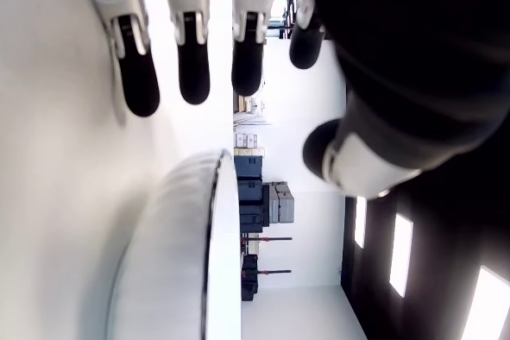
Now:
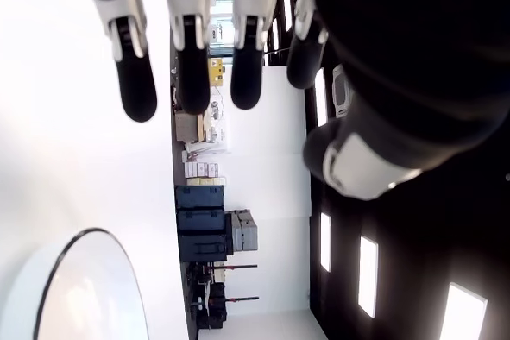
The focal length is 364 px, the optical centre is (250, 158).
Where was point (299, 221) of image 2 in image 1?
[336, 195]
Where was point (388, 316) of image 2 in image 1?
[418, 296]
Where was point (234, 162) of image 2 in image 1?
[273, 134]
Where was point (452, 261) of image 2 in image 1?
[484, 244]
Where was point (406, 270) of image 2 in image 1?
[438, 250]
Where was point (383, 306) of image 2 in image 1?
[414, 286]
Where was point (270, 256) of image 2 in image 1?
[305, 229]
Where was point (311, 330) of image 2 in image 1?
[341, 306]
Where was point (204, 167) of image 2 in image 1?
[243, 138]
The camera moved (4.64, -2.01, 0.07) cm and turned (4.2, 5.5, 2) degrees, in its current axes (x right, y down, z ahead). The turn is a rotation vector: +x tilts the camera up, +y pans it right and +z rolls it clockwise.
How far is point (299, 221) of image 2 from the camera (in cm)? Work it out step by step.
Match in image 1: (336, 195)
Lens distortion: small
Without the rotation = (336, 195) rotated by (-4.2, -5.5, -2) degrees = (302, 219)
Shift in x = 302 - 299 = 3 px, too small to triangulate
Depth ≈ 459.7 cm
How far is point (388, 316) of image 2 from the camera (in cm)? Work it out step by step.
Match in image 1: (418, 296)
Lens distortion: too large to triangulate
Depth ≈ 290.3 cm
